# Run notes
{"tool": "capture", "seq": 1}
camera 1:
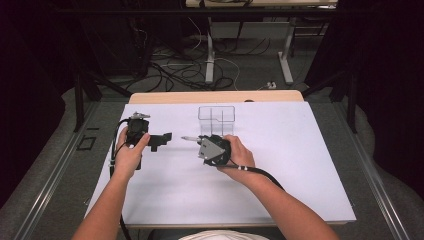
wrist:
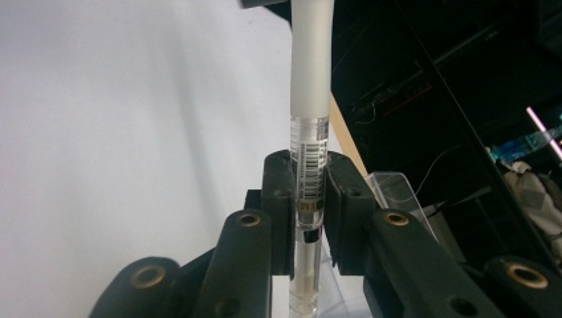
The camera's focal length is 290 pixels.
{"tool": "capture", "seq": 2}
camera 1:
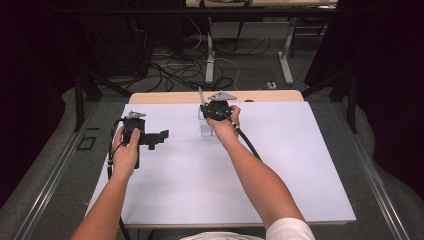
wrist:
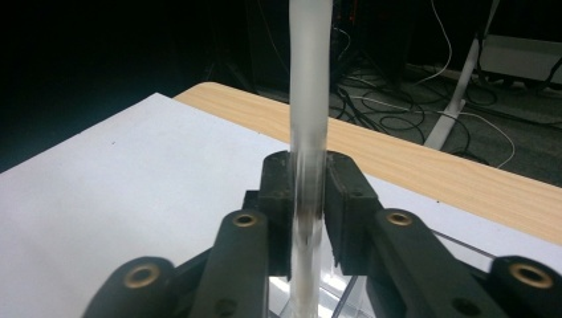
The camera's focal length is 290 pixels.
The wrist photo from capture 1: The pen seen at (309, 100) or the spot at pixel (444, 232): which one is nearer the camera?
the pen seen at (309, 100)

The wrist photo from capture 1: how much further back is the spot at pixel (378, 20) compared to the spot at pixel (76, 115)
123.1 cm

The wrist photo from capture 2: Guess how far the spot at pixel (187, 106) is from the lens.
40.2 cm

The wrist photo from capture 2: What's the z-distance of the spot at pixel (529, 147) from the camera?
122.3 cm

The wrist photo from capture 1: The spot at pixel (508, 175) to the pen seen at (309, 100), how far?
120.9 cm

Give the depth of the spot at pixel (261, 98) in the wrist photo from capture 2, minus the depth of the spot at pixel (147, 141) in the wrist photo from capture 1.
24.7 cm

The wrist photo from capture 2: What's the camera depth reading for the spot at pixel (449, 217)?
23.4 cm

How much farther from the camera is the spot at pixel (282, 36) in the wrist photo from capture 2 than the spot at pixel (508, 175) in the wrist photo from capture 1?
33.3 cm

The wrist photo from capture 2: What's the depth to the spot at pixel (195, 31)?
115.8 cm

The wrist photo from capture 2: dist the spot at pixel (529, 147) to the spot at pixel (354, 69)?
102.0 cm

